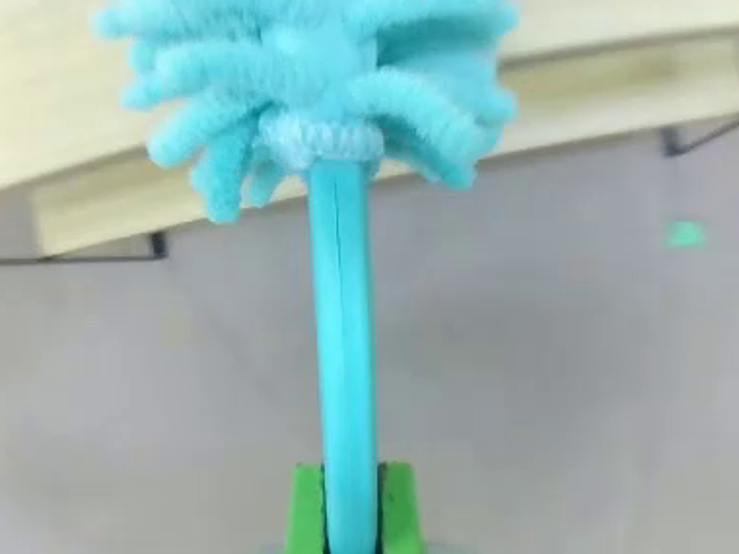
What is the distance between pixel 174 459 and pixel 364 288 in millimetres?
473

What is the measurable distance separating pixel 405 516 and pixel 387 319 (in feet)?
1.295

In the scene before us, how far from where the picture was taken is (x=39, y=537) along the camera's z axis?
1.856 feet

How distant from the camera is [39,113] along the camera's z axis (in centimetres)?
18.0

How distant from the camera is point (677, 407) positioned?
49.0 centimetres

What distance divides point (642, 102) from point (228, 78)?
10.75 inches

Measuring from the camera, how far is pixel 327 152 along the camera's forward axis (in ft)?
0.383

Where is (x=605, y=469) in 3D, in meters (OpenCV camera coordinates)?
(0.181, 0.144, 0.500)

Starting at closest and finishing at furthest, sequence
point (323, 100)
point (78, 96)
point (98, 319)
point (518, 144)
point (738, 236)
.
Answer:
point (323, 100)
point (78, 96)
point (518, 144)
point (738, 236)
point (98, 319)

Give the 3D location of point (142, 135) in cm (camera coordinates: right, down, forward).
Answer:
(-6.0, -3.8, 17.7)

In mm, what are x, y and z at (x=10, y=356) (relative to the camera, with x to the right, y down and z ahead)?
(-315, 69, 558)

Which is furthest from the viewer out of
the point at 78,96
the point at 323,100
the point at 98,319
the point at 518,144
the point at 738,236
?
the point at 98,319

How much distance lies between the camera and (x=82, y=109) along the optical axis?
17.8 centimetres

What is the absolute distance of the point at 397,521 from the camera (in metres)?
0.120

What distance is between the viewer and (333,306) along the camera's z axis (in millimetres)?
121

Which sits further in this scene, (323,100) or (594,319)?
(594,319)

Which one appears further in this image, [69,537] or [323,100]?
[69,537]

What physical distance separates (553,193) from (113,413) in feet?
1.278

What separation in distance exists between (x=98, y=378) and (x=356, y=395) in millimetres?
486

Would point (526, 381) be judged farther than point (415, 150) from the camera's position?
Yes

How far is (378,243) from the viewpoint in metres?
0.513

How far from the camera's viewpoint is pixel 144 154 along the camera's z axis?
184mm

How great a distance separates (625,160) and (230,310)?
31.7 cm
